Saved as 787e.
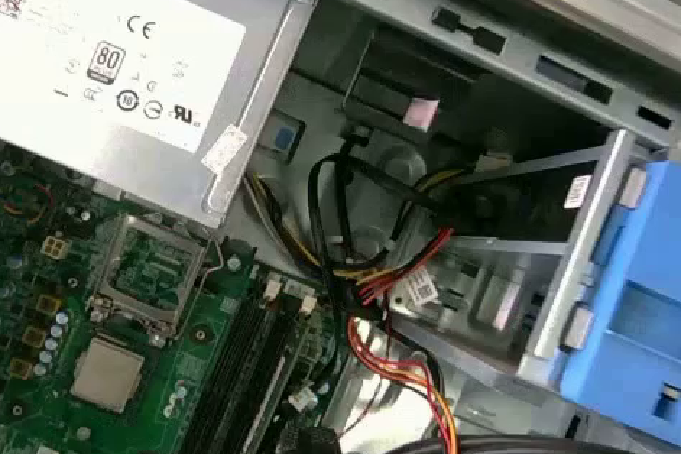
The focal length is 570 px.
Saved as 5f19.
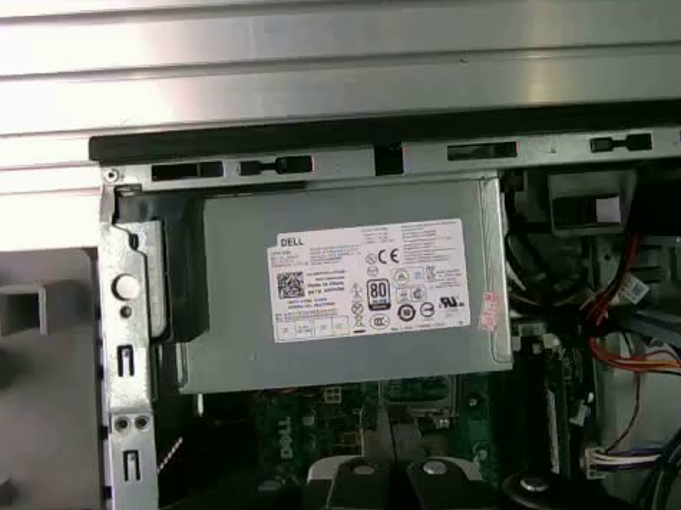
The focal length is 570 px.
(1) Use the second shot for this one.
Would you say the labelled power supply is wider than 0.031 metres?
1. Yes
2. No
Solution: 1.
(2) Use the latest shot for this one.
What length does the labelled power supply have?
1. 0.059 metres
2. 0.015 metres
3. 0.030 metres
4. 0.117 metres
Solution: 4.
